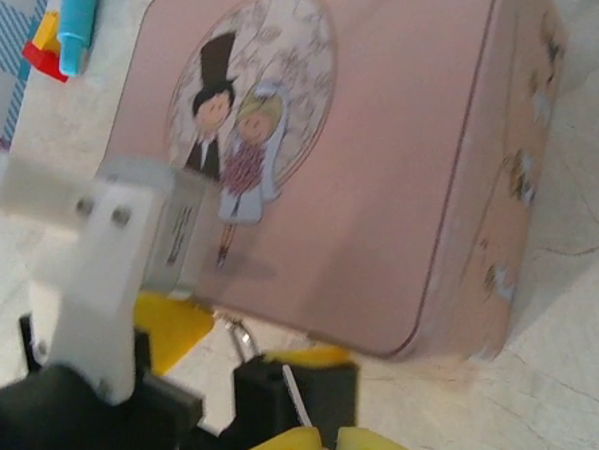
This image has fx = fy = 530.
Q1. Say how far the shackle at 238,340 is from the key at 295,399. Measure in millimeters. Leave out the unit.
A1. 175

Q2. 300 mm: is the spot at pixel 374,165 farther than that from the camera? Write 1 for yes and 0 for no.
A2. 0

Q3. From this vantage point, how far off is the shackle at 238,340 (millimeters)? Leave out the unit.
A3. 337

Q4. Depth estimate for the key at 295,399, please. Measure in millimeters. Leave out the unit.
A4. 167

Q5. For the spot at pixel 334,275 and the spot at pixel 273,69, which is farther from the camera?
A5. spot at pixel 273,69

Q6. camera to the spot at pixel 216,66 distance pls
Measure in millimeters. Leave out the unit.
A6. 272

